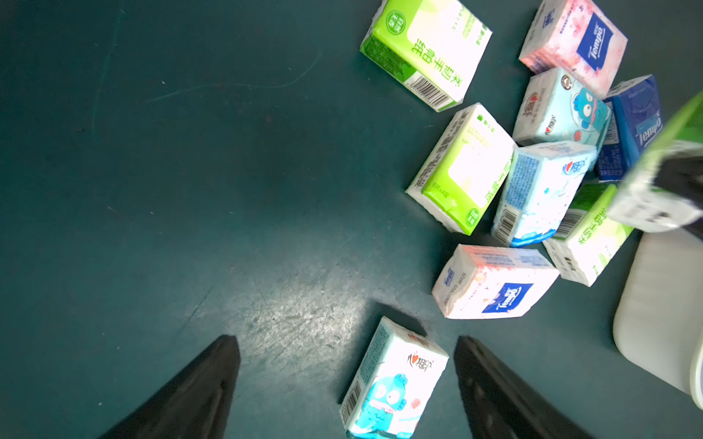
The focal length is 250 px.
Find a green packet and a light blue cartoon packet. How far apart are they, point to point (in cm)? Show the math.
Green packet: pixel (426, 40), depth ≈ 15.2 cm
Light blue cartoon packet: pixel (404, 363), depth ≈ 16.9 cm
Offset across the image ≈ 19.8 cm
Depth offset = 16.9 - 15.2 = 1.7 cm
Distance = √(offset across the image² + depth offset²) = √(19.8² + 1.7²) = 19.9 cm
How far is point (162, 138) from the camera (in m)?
0.14
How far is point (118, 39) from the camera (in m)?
0.14
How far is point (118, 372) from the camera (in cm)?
14.8
